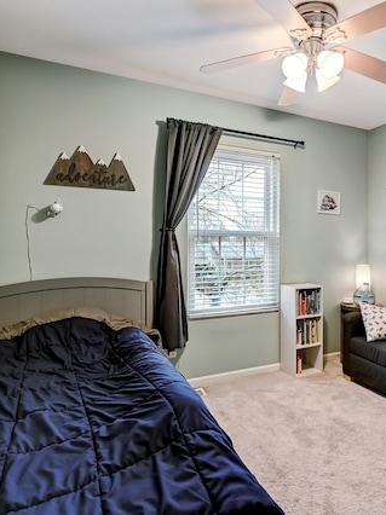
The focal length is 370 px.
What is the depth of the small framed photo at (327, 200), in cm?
404.3
